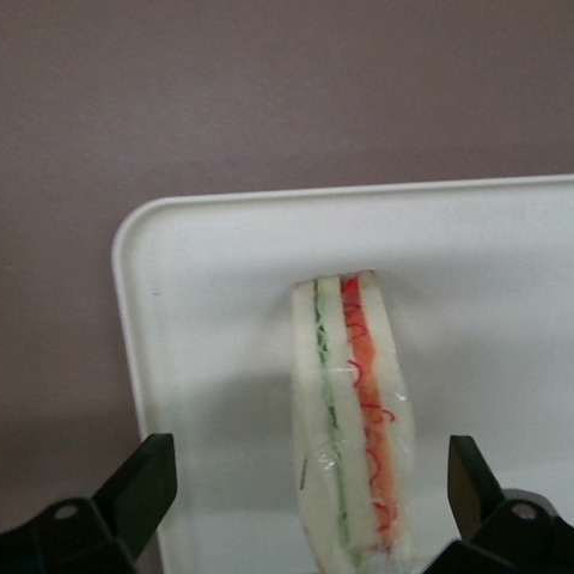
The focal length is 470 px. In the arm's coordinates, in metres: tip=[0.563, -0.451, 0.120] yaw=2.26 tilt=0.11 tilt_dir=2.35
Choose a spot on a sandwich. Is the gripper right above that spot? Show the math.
Sandwich: pixel (353, 419)
Spot straight below the gripper: (310, 390)
Offset right in the picture ≈ 0.018 m
Offset up in the picture ≈ -0.010 m
Picture right, in the arm's axes = (cos(yaw), sin(yaw)) = (cos(2.26), sin(2.26)) = (-0.636, 0.772)
Picture up, in the arm's axes = (-sin(yaw), cos(yaw)) = (-0.772, -0.636)
Move = offset right × picture right + offset up × picture up = 0.018 × (-0.636, 0.772) + (-0.010) × (-0.772, -0.636) = (-0.004, 0.020) m
Goal = tip + move = (0.563, -0.451) + (-0.004, 0.020) = (0.559, -0.431) m
Length of the move = √((-0.004)² + 0.020²) = 0.02040 m
Lined up (within 0.02 m)? 0.02040 ≥ 0.02, so no
